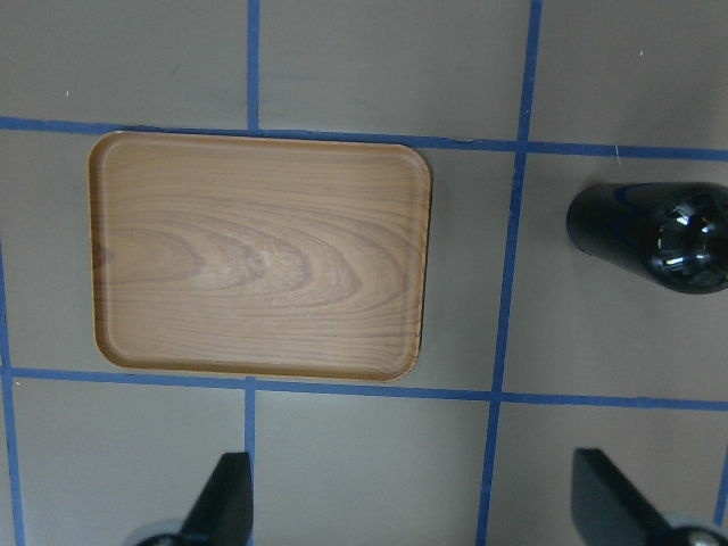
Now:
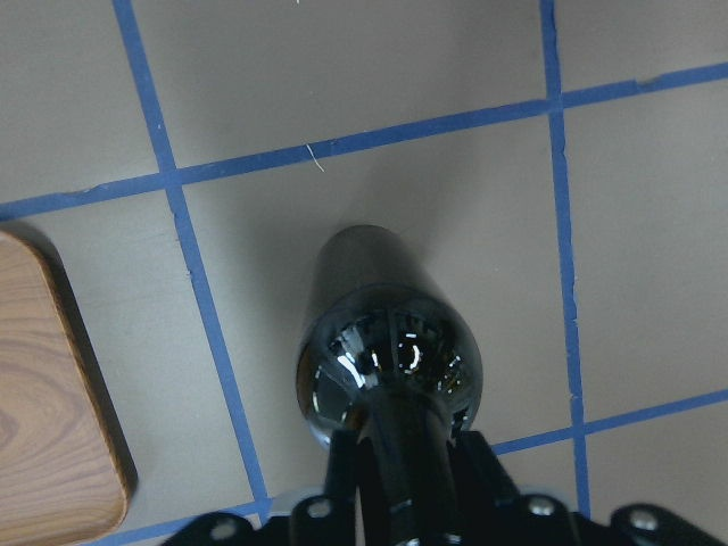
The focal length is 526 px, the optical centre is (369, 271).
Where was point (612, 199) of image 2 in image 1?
out of view
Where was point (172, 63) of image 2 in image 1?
[550, 74]
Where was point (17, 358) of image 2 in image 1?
[380, 239]
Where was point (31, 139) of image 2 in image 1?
[447, 100]
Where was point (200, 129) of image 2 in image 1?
[552, 119]
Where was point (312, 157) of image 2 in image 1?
[616, 154]
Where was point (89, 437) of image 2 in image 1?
[403, 308]
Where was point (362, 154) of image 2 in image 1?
[648, 160]
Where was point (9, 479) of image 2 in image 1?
[338, 323]
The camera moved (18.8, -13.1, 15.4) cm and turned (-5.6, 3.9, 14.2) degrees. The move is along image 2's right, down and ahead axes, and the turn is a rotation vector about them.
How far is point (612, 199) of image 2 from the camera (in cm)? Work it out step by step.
Same point in image 1: out of view, so can't triangulate
Depth ≈ 35.0 cm
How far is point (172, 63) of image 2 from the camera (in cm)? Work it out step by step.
Same point in image 1: (550, 74)
Lens distortion: small
Corrected for the turn = (550, 74) rotated by (5.6, -3.9, -14.2) degrees = (457, -18)
Shift in x = 457 - 172 = 285 px
Pixels from centre = 457 - 369 = 88 px
Depth = (focal length × move right - pixels from centre × move ahead) / shift = (526 × 18.8 - 88 × 15.4) / 285 = (9888.8 - 1355.2) / 285 = 8533.6 / 285 = 29.9 cm
